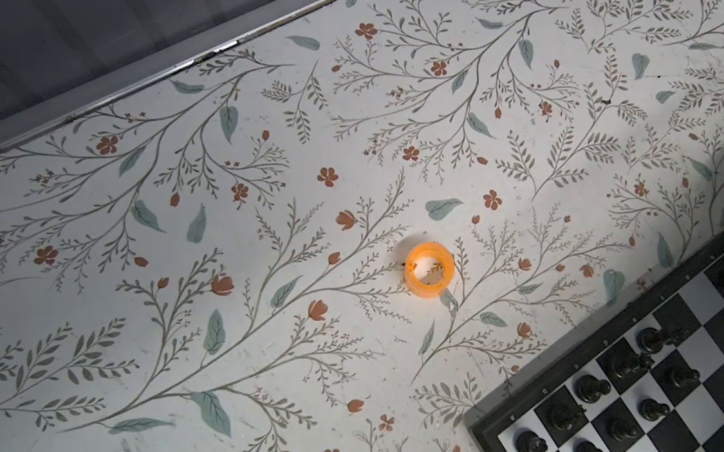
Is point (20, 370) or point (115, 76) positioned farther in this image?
point (115, 76)

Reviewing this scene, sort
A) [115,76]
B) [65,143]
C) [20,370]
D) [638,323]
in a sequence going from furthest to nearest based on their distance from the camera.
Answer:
[115,76]
[65,143]
[20,370]
[638,323]

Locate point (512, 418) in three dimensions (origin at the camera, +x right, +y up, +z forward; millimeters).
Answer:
(110, -132, 290)

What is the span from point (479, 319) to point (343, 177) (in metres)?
0.160

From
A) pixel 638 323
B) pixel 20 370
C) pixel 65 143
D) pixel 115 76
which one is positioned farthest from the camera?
pixel 115 76

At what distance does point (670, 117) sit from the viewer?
395 millimetres

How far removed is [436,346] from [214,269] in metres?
0.180

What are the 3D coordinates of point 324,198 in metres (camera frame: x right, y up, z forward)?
(-0.028, 0.019, 0.380)

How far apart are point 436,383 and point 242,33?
13.51 inches

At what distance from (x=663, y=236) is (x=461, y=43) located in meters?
0.255

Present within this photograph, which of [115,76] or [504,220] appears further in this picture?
[115,76]

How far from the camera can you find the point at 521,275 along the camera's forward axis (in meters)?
0.345

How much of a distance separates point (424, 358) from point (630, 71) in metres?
0.339

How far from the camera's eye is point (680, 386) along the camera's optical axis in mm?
283

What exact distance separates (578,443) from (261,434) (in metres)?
0.230

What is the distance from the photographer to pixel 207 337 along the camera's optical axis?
343 millimetres

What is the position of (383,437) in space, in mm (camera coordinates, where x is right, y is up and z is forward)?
(16, -146, 306)

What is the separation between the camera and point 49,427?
0.326 metres

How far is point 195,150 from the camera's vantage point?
0.401m

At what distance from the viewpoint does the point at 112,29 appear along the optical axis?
1.435ft

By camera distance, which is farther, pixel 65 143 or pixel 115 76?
pixel 115 76

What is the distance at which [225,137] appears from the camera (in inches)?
15.91

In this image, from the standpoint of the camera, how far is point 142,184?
392 mm
